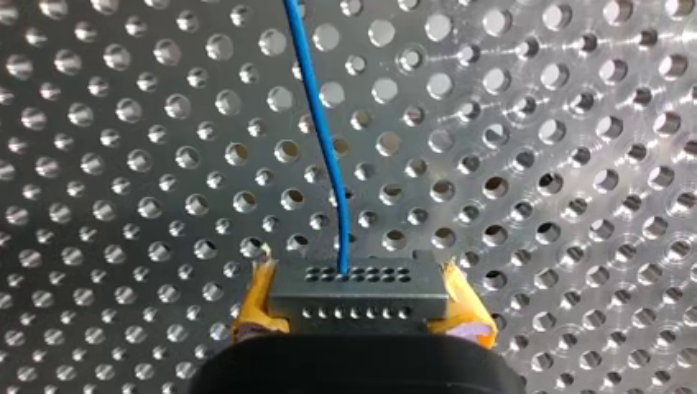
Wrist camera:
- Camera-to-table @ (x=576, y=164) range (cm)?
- 18.7 centimeters.
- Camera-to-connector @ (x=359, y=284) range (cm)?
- 11.6 centimeters.
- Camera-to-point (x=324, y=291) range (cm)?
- 11.4 centimeters.
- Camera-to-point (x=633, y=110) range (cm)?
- 17.9 centimeters.
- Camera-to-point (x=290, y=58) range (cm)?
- 18.3 centimeters.
